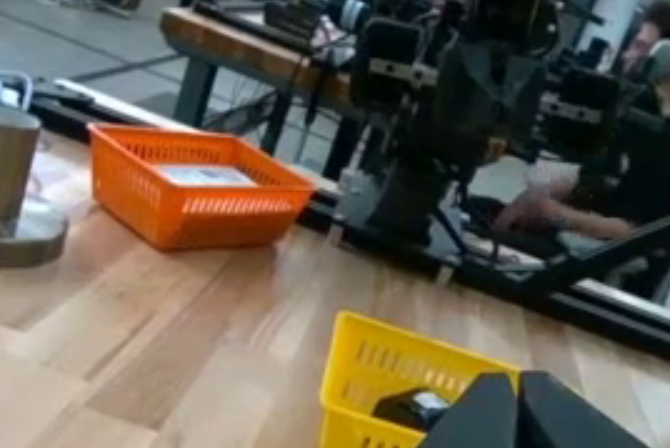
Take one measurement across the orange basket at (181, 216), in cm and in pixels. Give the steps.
True size ≈ 16.5 cm
Edges: (94, 183), (305, 201)
Apparent size = √((305 - 94)² + (201 - 183)²) = 212 px
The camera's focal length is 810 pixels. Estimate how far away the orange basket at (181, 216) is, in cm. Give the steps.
Depth = focal length × true size / apparent size = 810 × 16.5 / 212 = 63.0 cm
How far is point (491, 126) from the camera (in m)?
0.60
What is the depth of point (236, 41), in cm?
181.1
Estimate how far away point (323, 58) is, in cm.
189.6
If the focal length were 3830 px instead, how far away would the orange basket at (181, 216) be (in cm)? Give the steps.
Depth = focal length × true size / apparent size = 3830 × 16.5 / 212 = 298.1 cm
